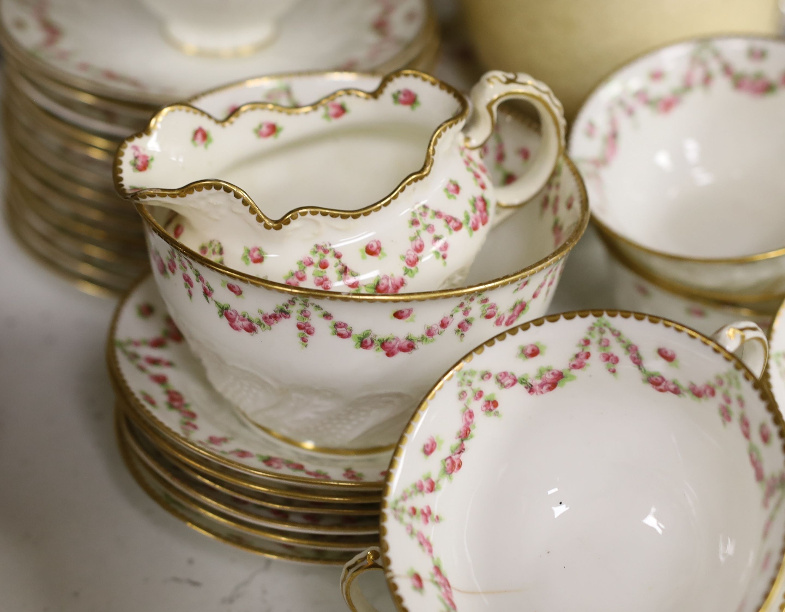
(1) what depth is the tea bowl at (359, 334) at
Tell me briefly.
Solution: About 30.1 centimetres from the camera.
